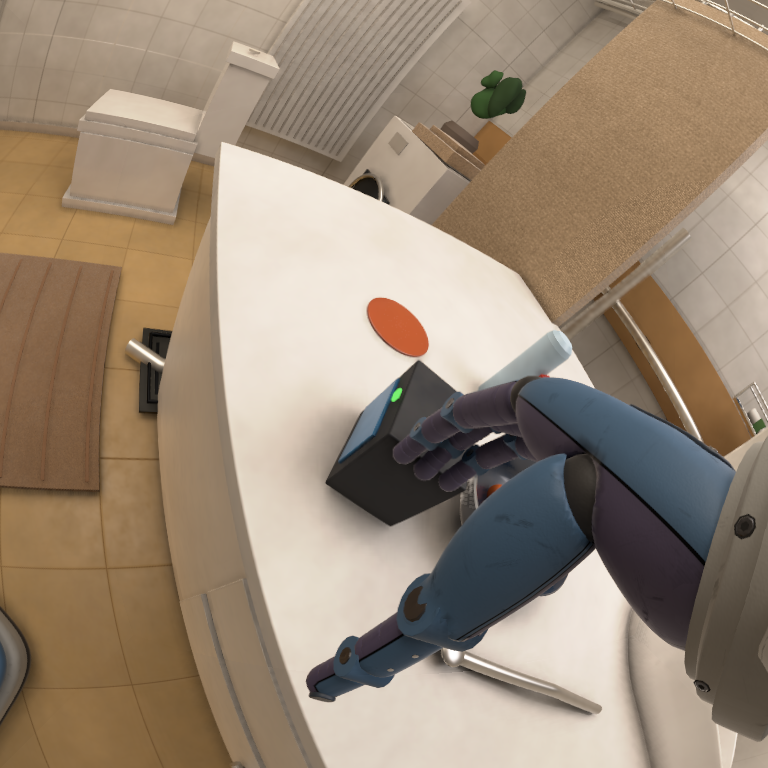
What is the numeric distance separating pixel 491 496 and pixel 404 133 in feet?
6.094

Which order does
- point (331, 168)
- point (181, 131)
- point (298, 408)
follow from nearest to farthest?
point (298, 408), point (181, 131), point (331, 168)

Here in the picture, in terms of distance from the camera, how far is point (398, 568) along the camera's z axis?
0.280m

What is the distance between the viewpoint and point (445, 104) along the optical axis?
6.496 feet

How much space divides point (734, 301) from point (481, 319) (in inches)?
56.76

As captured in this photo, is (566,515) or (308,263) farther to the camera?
(308,263)

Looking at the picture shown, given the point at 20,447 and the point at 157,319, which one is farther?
the point at 157,319

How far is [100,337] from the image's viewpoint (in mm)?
933

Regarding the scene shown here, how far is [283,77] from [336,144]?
57.9 centimetres

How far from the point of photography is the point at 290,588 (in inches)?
8.70

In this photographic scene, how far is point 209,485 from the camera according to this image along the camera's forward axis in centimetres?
42.2

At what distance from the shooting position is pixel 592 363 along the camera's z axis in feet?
5.424

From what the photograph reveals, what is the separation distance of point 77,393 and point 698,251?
8.066ft

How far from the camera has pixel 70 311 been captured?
0.894 m

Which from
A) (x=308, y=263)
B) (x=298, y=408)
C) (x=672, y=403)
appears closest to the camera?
(x=298, y=408)

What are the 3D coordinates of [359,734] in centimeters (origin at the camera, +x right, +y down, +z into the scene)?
(-1.7, 24.2, 17.5)

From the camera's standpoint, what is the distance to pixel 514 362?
47.2 centimetres

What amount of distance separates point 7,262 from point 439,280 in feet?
4.806

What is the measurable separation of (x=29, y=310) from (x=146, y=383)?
513mm

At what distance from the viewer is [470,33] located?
59.90 inches

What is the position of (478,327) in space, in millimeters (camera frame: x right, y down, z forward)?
(170, -102, 647)

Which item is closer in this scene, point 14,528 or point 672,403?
point 14,528

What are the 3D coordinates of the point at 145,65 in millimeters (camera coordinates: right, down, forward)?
(-1276, -1704, 1158)
